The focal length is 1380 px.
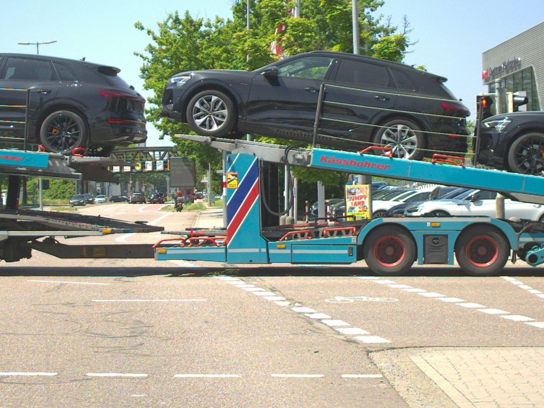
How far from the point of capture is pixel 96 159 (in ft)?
69.4

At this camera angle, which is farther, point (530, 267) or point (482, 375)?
point (530, 267)

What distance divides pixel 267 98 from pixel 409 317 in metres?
7.31

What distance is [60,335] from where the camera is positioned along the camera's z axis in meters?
13.0

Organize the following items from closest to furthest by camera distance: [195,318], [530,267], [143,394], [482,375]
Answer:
[143,394], [482,375], [195,318], [530,267]

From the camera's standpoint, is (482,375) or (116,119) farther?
(116,119)

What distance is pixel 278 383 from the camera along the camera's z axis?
33.2ft

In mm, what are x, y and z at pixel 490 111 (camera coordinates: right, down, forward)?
(3269, -1370, 20739)

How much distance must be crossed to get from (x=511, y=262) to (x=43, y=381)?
11.6 metres

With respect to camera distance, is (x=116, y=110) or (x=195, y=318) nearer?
(x=195, y=318)

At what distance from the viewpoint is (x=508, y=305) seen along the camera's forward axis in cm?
1608

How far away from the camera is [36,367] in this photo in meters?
10.9

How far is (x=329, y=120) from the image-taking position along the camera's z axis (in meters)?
20.8

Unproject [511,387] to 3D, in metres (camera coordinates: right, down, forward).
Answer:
(1.71, 1.30, 9.93)

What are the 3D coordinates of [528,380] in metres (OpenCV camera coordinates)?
(1.91, 1.30, 10.31)

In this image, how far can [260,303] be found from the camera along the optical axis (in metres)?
16.3

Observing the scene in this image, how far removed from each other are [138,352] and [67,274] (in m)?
10.00

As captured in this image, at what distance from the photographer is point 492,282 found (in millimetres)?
19191

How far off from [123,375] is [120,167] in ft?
43.5

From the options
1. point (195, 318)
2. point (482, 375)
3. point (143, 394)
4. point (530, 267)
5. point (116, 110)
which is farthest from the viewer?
point (116, 110)

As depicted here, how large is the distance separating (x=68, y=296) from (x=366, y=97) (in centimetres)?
589

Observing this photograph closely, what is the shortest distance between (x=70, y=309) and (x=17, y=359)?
4389mm

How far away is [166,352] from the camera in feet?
38.9
